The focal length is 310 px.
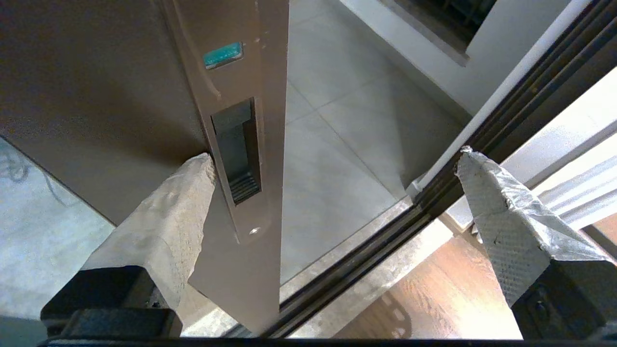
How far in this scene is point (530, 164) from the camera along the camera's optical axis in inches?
33.40

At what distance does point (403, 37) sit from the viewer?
5.407 feet

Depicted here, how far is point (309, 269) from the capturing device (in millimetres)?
1243

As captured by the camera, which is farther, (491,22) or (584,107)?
(491,22)

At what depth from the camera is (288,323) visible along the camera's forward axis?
111.0 centimetres

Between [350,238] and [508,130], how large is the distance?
0.703 metres

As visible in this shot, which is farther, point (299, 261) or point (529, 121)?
point (299, 261)

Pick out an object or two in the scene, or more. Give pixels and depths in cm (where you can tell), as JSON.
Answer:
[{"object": "recessed handle", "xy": [236, 149]}, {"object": "floor track", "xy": [367, 260], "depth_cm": 126.8}]

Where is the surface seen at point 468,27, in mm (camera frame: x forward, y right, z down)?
(1505, 765, -729)

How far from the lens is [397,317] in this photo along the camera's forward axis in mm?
1146

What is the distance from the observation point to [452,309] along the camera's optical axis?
46.58 inches

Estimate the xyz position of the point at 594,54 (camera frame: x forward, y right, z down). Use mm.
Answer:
(607, 555, -241)

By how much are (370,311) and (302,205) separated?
494 millimetres

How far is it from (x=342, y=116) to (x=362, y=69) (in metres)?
0.344

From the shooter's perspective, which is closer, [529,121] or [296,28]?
[529,121]

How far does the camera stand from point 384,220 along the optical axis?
4.399 feet

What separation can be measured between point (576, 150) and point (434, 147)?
2.702 ft

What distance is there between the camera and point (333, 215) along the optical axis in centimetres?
134.6
